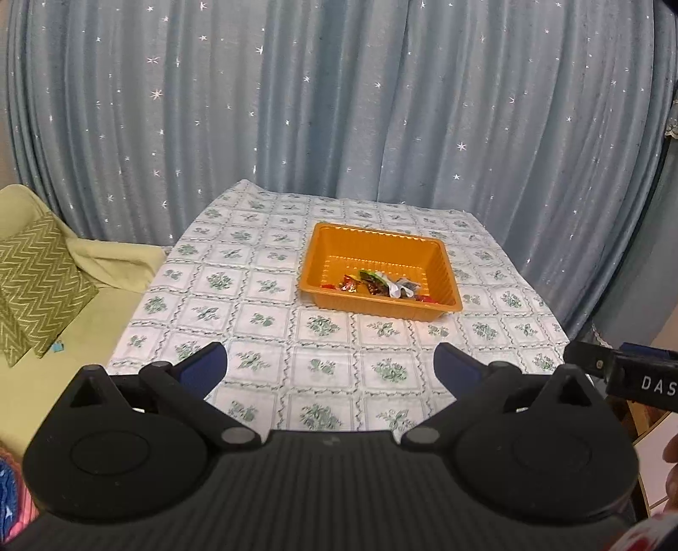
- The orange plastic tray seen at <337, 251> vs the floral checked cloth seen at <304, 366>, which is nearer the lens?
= floral checked cloth
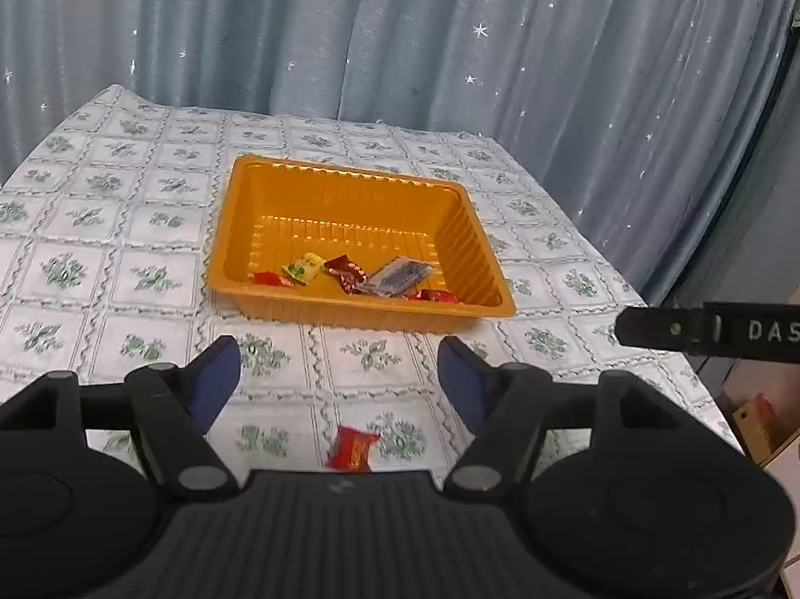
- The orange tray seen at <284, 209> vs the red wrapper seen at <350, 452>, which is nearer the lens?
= red wrapper
